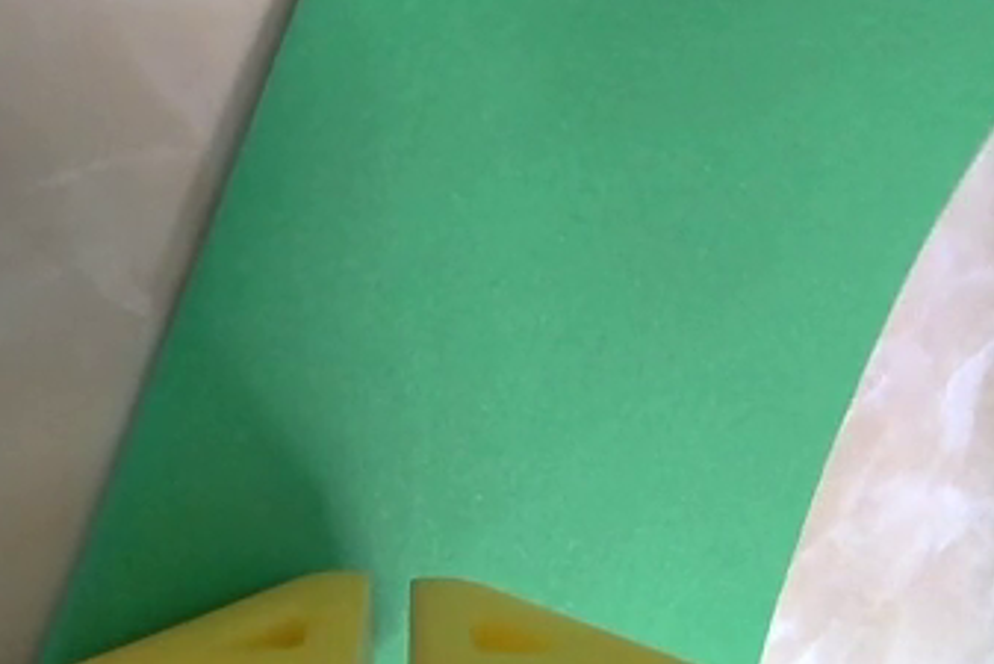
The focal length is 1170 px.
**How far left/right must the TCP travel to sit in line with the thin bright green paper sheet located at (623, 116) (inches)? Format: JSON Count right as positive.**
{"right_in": 0.9}

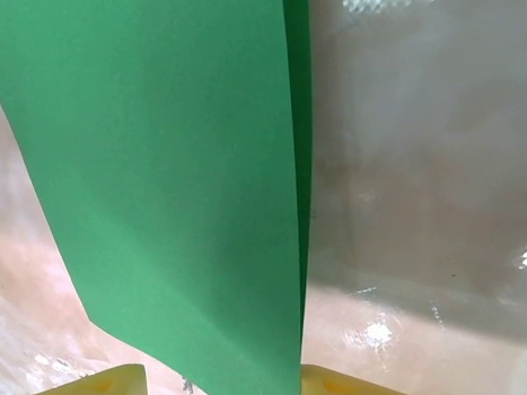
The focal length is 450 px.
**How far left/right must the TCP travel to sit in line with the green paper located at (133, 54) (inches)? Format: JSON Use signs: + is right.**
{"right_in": -0.7}

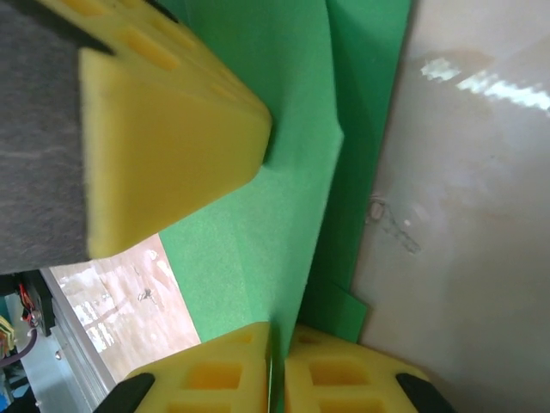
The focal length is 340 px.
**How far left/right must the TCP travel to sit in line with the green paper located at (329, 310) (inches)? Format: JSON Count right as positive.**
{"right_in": 0.5}

